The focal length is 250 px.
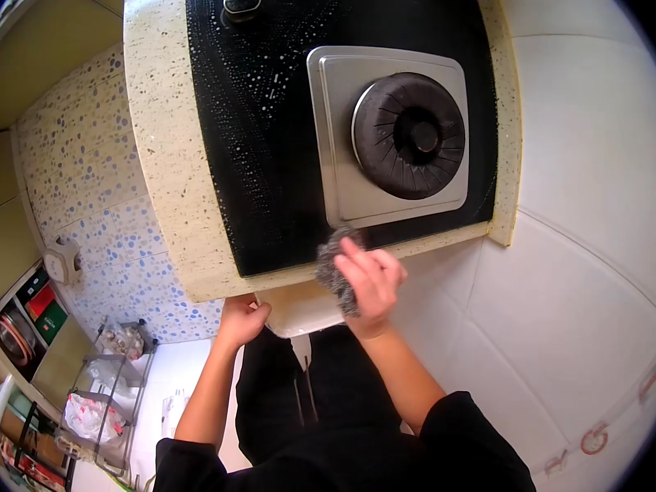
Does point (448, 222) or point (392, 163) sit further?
point (448, 222)

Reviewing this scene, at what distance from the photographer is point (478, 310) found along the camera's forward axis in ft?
1.660

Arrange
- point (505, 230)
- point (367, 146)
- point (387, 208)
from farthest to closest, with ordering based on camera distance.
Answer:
1. point (505, 230)
2. point (387, 208)
3. point (367, 146)

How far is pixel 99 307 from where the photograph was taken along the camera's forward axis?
3.364ft

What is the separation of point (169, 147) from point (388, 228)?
30.7 centimetres

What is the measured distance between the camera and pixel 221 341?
37.9cm

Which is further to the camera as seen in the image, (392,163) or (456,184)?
(456,184)

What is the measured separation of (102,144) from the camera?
0.762 meters

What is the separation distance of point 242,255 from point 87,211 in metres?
1.219

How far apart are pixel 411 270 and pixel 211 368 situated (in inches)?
22.66

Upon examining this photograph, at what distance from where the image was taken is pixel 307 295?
1.833 ft

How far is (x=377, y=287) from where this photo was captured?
0.316 metres

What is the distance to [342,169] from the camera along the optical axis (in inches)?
11.58

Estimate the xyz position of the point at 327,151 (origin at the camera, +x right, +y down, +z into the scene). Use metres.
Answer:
(0.000, -0.110, 0.282)

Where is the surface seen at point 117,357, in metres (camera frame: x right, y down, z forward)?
(-1.038, 0.577, 0.844)

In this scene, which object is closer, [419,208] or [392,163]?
[392,163]

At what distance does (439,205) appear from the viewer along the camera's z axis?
1.149 feet

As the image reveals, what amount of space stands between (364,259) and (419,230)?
11.2 cm

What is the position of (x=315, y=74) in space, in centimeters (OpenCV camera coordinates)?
(-1.0, -19.2, 23.7)

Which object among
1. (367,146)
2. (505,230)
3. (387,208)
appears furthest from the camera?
(505,230)

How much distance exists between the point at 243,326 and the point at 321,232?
214 millimetres

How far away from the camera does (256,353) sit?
0.691 meters

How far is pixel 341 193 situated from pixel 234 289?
0.202 meters
